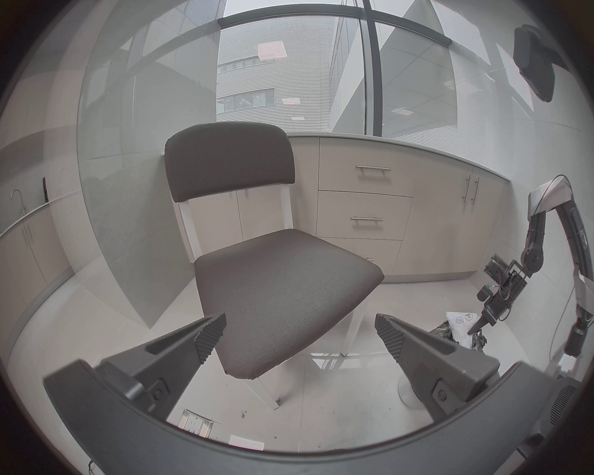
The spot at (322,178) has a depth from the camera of 25.6 in.
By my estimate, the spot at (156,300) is 24.9 in from the camera.
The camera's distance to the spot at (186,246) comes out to 34.1 in.
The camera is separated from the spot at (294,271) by 13.8 in.
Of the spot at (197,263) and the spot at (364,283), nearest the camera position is the spot at (364,283).
